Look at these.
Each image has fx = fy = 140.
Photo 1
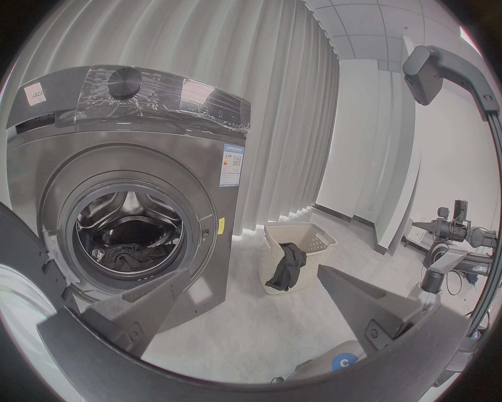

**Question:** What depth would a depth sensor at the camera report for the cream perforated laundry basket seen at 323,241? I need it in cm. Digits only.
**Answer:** 74

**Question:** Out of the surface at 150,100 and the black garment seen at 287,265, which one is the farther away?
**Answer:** black garment seen at 287,265

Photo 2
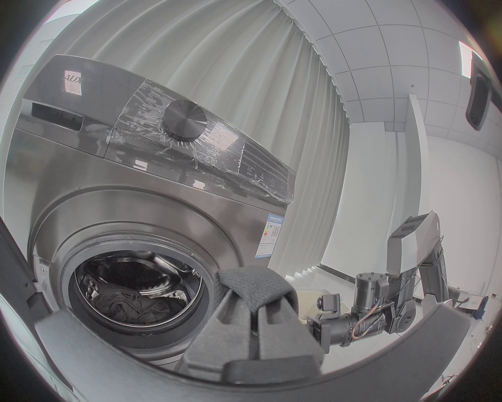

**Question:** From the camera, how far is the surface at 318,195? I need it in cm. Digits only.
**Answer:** 144

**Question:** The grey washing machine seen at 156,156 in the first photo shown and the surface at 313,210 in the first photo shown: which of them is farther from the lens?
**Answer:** surface at 313,210 in the first photo shown

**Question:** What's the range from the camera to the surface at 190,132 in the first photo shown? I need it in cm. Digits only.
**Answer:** 24

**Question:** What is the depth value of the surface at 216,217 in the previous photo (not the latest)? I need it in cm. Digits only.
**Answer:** 37

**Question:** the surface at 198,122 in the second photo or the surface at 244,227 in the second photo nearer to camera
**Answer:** surface at 198,122 in the second photo

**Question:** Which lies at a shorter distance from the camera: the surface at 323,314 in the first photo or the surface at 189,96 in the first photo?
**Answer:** surface at 189,96 in the first photo

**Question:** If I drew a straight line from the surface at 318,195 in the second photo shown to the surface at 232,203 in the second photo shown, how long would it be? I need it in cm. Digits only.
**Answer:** 145

